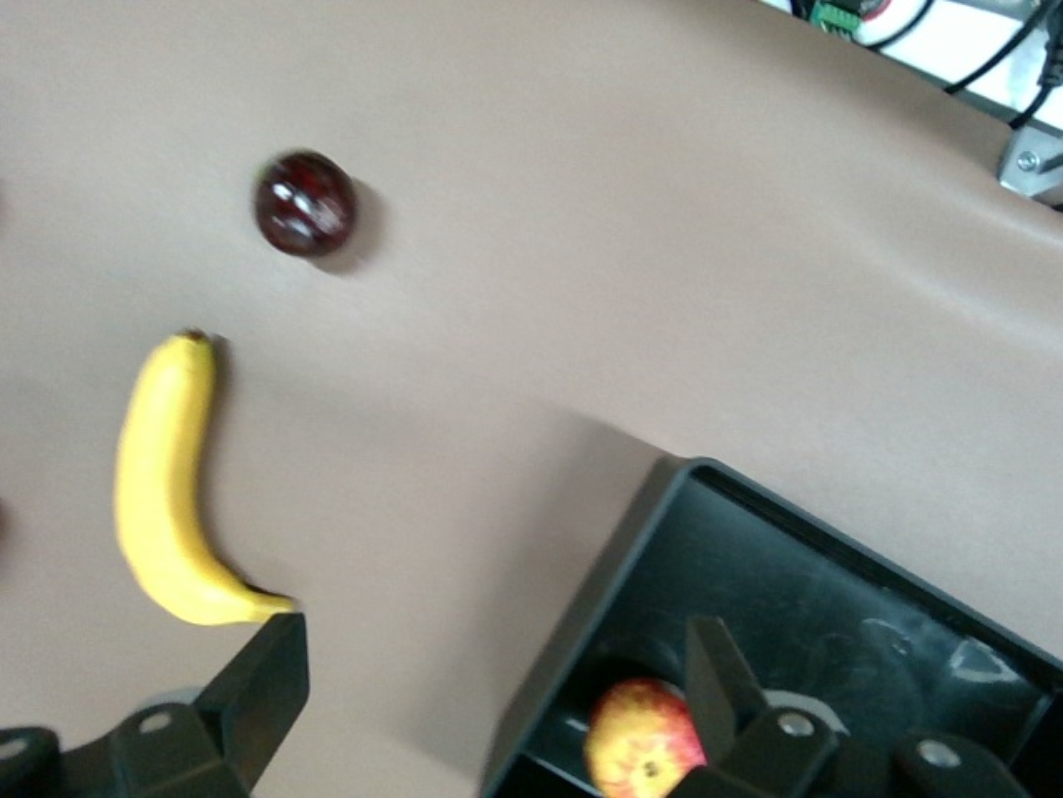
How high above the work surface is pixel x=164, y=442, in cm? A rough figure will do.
Its height is 4cm.
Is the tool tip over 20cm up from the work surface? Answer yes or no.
Yes.
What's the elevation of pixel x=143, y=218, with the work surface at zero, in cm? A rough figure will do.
It's 0cm up.
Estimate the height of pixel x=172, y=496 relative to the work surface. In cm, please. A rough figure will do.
Its height is 3cm.
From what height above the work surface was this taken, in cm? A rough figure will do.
The camera is at 41cm.
